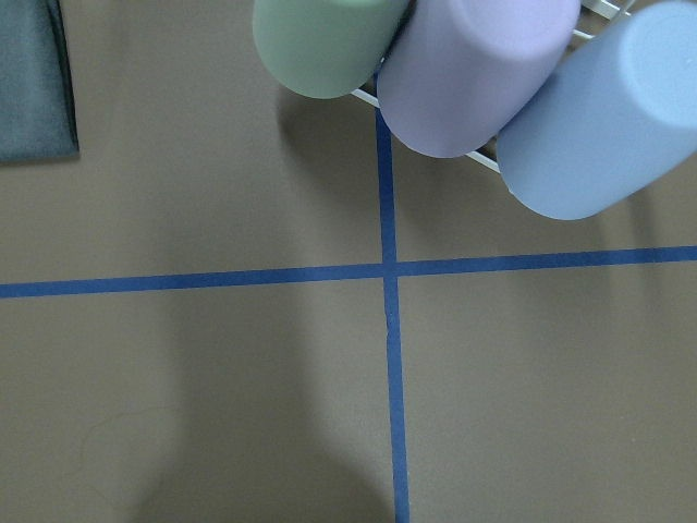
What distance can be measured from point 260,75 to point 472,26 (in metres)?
0.200

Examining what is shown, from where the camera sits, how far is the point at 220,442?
1.176ft

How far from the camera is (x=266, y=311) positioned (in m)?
0.355

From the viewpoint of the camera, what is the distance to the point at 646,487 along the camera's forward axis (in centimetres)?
34.8

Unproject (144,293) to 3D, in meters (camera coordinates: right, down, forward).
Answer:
(-0.146, 0.024, 0.358)

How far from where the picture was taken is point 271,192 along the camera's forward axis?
1.159 feet

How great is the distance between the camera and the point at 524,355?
13.76 inches

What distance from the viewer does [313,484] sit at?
0.357 meters

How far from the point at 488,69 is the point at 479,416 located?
0.795 feet

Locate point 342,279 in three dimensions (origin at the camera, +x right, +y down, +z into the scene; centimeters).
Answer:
(-0.5, 1.4, 35.3)

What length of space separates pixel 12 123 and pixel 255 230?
18.4cm

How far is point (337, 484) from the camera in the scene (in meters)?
0.356

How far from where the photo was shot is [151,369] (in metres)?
0.359

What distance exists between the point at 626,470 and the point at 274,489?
0.246m

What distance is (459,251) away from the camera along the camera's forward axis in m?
0.350

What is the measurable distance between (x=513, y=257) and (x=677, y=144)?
0.526 feet

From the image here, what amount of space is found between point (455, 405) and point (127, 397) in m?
0.233

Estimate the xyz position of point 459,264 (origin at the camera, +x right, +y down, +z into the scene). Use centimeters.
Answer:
(7.6, 0.3, 35.0)
